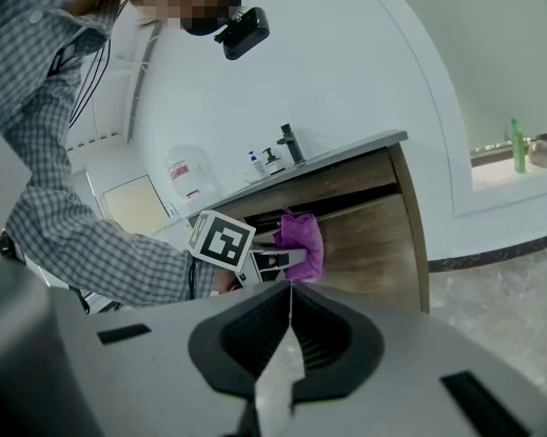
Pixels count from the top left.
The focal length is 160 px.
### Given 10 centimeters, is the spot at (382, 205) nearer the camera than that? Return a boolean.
False

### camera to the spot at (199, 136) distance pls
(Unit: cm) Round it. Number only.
112

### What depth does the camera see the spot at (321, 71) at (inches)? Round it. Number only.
19

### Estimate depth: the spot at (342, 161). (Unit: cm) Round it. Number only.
22

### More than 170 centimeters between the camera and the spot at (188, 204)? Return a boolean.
False

